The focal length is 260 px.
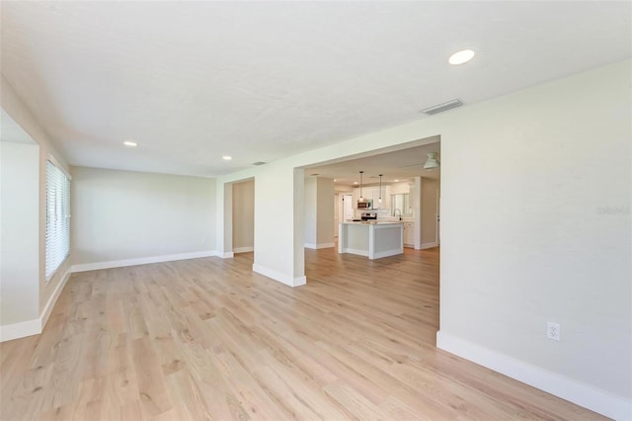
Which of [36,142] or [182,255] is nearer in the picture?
[36,142]

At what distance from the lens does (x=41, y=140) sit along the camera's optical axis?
305 centimetres

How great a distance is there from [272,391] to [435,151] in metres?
4.18

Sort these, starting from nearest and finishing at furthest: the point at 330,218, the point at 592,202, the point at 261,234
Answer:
1. the point at 592,202
2. the point at 261,234
3. the point at 330,218

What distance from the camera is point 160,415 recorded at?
1.74 metres

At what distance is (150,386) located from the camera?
6.66 ft

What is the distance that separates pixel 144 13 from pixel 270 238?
14.3 feet

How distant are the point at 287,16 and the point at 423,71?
1.02m

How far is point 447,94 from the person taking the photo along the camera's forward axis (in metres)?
2.15

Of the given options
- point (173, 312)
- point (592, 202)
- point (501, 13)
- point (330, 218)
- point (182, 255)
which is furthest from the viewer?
point (330, 218)

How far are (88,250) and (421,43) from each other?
24.5 feet

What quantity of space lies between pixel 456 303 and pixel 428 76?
2.02 meters

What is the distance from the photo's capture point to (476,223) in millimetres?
2355

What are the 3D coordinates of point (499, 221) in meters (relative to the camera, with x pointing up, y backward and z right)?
(-0.10, -2.22, 1.56)

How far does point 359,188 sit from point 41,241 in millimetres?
9945

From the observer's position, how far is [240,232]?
26.9 ft

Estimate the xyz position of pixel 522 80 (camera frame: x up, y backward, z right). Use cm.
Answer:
(96, -192, 153)

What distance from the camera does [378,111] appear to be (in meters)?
2.52

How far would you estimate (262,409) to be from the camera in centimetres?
180

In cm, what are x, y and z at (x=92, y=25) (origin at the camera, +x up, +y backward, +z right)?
(96, -135, -115)

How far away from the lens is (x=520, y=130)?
210cm

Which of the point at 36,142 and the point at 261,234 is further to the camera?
the point at 261,234

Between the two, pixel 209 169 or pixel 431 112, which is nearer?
pixel 431 112
